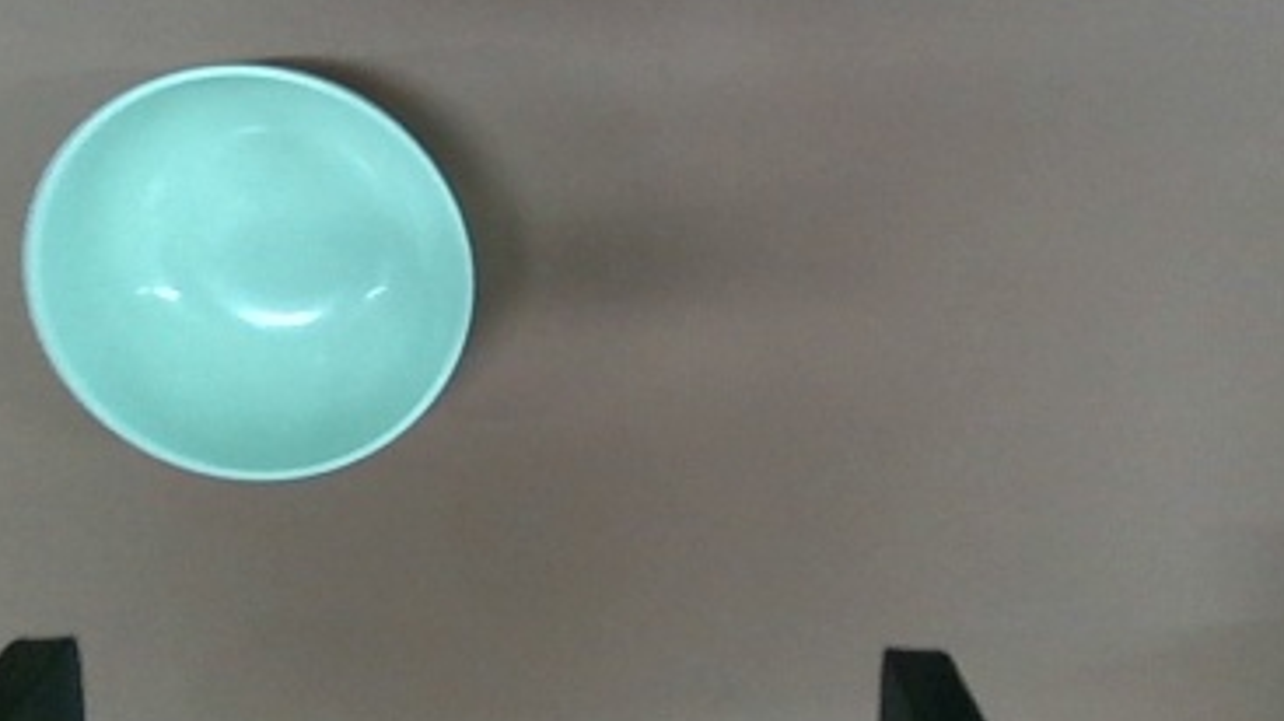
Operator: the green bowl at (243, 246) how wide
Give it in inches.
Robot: The real-world width of the green bowl at (243, 246) is close to 5.5 inches.
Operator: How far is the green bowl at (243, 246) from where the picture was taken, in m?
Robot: The camera is separated from the green bowl at (243, 246) by 0.458 metres.
